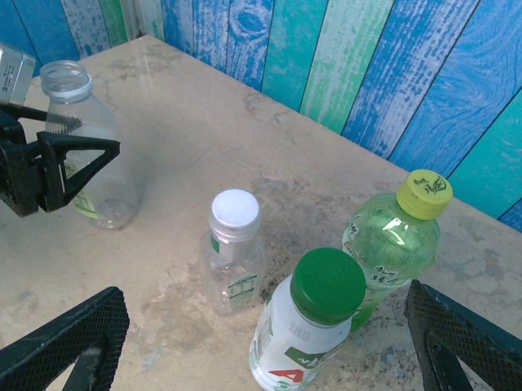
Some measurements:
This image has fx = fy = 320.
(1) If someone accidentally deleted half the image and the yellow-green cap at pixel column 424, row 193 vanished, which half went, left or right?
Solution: Right
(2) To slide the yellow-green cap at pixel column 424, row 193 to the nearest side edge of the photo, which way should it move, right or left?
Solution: Right
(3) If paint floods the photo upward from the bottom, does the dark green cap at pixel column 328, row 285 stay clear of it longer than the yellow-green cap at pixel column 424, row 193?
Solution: No
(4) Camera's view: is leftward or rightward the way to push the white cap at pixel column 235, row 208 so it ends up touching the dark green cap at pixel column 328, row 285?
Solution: Rightward
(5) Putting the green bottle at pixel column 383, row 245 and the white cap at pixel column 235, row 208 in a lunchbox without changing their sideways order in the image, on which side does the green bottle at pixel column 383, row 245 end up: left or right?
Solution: Right
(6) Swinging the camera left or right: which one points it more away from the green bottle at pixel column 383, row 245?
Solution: Left
